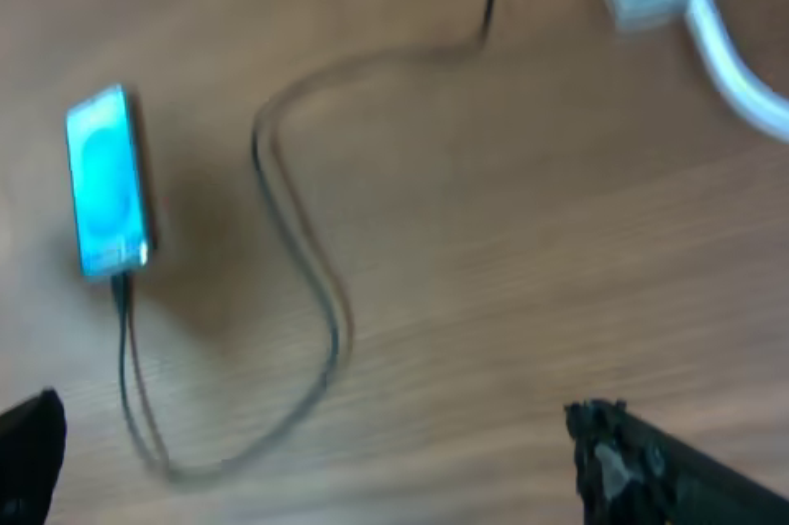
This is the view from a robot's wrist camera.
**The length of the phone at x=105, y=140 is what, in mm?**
I'd say 149 mm.

